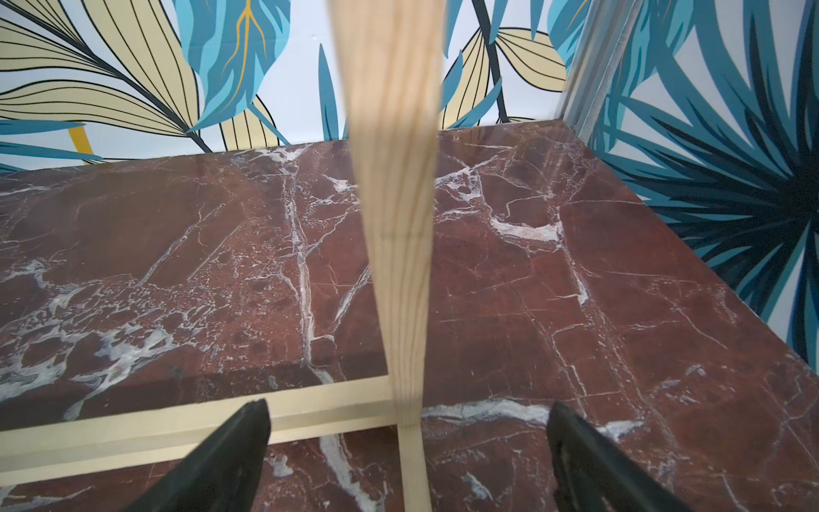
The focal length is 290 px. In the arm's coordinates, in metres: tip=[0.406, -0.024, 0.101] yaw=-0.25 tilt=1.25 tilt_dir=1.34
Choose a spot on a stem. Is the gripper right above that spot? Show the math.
Stem: pixel (501, 107)
Where the gripper would land: (407, 461)
Gap right in the picture: about 0.138 m
Gap up in the picture: about 0.409 m
Picture right, in the arm's axes = (cos(yaw), sin(yaw)) = (cos(-0.25), sin(-0.25)) = (0.969, -0.247)
Picture up, in the arm's axes = (-sin(yaw), cos(yaw)) = (0.247, 0.969)
Move = gap right * picture right + gap up * picture up = 0.138 * (0.969, -0.247) + 0.409 * (0.247, 0.969) = (0.235, 0.362) m
Goal = tip + move = (0.406, -0.024) + (0.235, 0.362) = (0.641, 0.338) m
Distance to move = sqrt(0.235^2 + 0.362^2) = 0.432 m
Lined up (within 0.02 m)? 0.432 >= 0.02, so no
